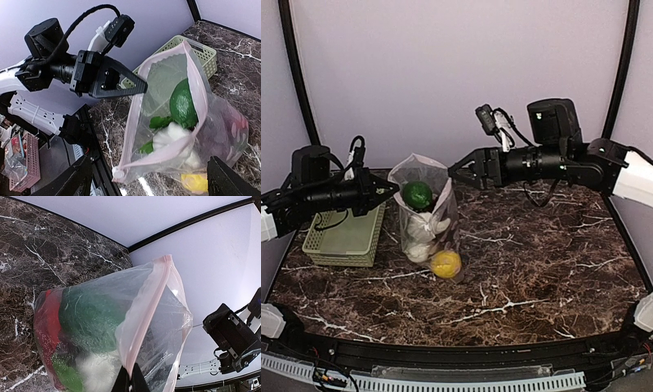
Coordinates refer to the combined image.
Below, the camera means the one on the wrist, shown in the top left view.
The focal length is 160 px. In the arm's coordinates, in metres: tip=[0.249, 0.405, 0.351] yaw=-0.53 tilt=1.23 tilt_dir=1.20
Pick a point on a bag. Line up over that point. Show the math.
Bag: pixel (158, 82)
Where the gripper would land: (209, 191)
Gap right in the picture ≈ -0.022 m
Gap up in the picture ≈ 0.149 m
Picture right, in the arm's axes = (cos(yaw), sin(yaw)) = (cos(-0.53), sin(-0.53)) = (0.863, -0.506)
Picture up, in the arm's axes = (-sin(yaw), cos(yaw)) = (0.506, 0.863)
Move = gap right · picture right + gap up · picture up = -0.022 · (0.863, -0.506) + 0.149 · (0.506, 0.863) = (0.056, 0.140) m
Goal = tip + move = (0.249, 0.405) + (0.056, 0.140) = (0.305, 0.545) m
Length of the move = √(0.056² + 0.140²) = 0.151 m
Lined up to begin with (within 0.02 m)? 0.151 ≥ 0.02, so no
